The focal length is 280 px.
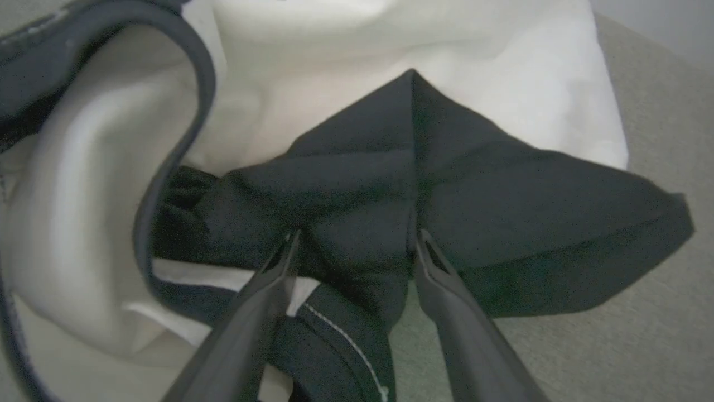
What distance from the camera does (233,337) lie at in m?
0.065

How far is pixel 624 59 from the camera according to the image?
0.204 m

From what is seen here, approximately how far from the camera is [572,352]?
5.39 inches

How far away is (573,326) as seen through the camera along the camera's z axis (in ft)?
0.464

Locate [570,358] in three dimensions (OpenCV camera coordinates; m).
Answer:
(0.111, 0.081, 0.136)

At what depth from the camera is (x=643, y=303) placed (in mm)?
142

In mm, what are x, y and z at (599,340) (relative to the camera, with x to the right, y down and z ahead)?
(128, 73, 137)

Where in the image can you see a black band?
(204, 82)

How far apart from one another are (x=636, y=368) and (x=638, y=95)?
185 millimetres

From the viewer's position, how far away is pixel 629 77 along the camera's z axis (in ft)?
0.645

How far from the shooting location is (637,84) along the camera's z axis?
0.195m

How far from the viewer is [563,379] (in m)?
0.134
